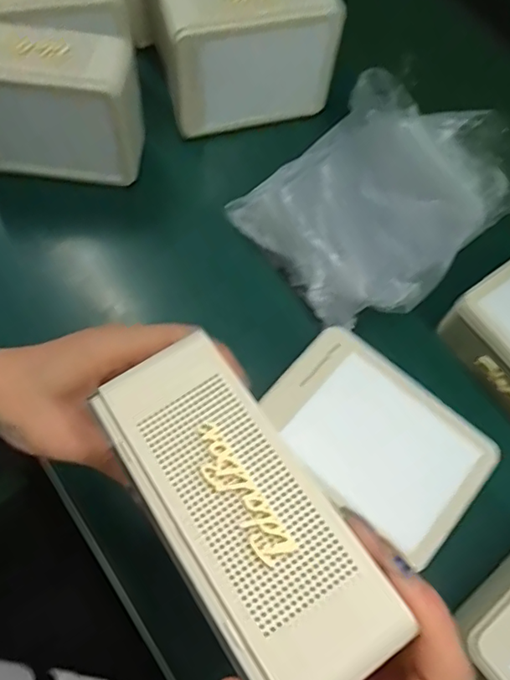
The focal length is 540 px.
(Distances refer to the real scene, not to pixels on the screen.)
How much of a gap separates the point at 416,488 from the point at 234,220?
9.81 inches

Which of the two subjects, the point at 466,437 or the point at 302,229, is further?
the point at 302,229

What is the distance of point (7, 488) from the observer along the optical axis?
0.677m

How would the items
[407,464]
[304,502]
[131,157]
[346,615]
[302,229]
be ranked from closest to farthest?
[346,615], [304,502], [407,464], [302,229], [131,157]

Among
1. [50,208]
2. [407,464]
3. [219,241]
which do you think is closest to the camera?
[407,464]

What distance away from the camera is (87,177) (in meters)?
0.478

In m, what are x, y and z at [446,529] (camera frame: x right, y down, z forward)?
(0.118, 0.117, 0.336)

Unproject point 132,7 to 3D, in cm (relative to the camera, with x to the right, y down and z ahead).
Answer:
(-10.7, -29.1, 48.3)

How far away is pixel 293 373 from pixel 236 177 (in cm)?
25.1

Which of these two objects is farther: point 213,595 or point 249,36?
point 249,36

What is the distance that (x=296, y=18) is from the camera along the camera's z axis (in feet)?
1.395

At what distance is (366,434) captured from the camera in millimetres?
356

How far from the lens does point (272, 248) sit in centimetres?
43.5

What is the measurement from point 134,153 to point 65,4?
4.54 inches

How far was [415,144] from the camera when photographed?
447 millimetres

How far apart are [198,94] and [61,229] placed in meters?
0.181

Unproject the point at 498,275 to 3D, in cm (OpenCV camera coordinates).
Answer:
(17.7, -4.6, 40.6)

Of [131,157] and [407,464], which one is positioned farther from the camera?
[131,157]

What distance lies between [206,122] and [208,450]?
1.220 ft

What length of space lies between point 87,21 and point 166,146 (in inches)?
4.63

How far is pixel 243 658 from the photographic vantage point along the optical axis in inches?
6.65

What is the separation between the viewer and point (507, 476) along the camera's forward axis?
1.372 ft

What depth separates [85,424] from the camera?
0.262 metres
